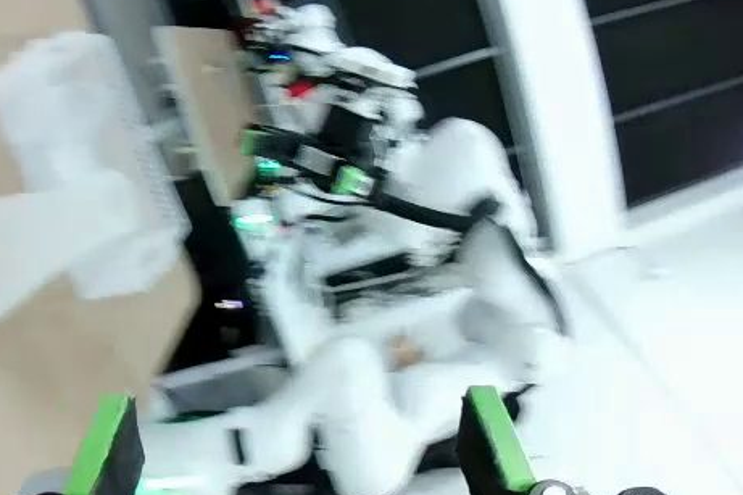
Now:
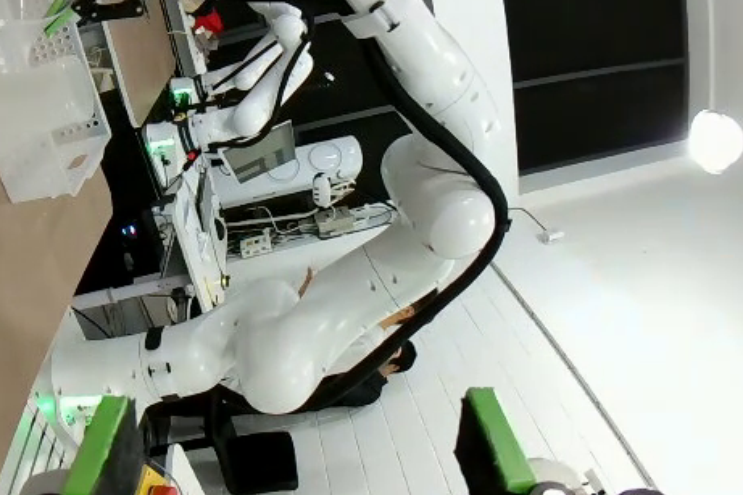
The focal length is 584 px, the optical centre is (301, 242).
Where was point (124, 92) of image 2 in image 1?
[209, 170]
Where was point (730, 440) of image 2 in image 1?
out of view
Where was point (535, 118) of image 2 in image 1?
[627, 152]
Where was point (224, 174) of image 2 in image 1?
[321, 242]
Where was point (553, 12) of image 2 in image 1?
[631, 41]
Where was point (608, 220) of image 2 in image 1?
[709, 249]
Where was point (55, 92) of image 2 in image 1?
[94, 209]
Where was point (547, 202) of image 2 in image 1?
[649, 237]
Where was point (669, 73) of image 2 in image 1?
out of view
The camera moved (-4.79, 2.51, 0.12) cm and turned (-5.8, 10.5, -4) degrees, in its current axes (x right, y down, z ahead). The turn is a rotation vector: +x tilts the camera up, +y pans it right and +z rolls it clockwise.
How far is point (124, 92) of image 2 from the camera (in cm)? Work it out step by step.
Match in image 1: (209, 170)
Lens distortion: too large to triangulate
Depth by eye ≈ 166.6 cm
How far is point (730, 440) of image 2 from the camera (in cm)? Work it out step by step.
Match in image 1: out of view, so can't triangulate
Depth by eye ≈ 230.3 cm
